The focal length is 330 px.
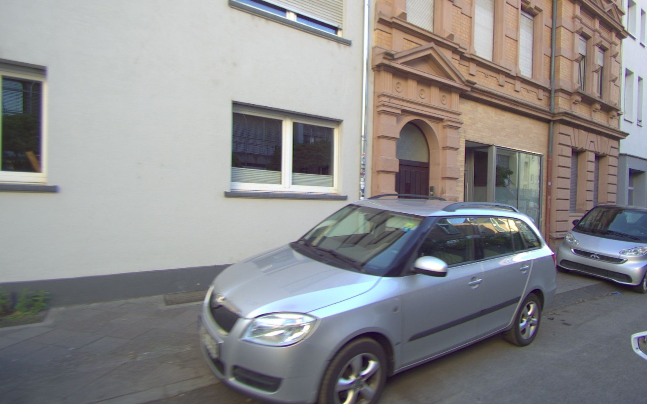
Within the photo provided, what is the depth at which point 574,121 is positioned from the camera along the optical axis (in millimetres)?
10931

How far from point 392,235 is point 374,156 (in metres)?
2.94

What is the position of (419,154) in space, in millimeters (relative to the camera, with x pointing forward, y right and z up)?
(8262, 2335, 1197)

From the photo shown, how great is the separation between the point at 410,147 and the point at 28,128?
8.25 meters

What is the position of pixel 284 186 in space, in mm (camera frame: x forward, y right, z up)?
(6003, -746, 316)

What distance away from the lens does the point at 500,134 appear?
9.24 metres

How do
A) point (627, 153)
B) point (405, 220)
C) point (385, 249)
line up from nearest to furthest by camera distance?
point (405, 220) < point (385, 249) < point (627, 153)

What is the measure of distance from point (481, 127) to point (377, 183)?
13.0 ft

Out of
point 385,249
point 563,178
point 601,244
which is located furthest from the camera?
point 563,178

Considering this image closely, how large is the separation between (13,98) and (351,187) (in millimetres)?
6765

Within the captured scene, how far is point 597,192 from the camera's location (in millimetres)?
12692

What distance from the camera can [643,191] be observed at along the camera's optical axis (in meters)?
14.6

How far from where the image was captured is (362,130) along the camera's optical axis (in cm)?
638

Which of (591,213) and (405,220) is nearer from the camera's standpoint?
(405,220)

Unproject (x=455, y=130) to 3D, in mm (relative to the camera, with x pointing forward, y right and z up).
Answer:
(8159, 3173, 1748)

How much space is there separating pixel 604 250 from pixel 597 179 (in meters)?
8.12

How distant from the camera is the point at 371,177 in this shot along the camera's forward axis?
6735 millimetres

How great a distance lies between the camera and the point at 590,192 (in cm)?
1282

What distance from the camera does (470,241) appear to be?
306 centimetres

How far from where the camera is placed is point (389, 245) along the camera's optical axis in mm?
4065

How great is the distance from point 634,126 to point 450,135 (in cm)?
1306

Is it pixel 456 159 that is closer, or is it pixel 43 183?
pixel 43 183
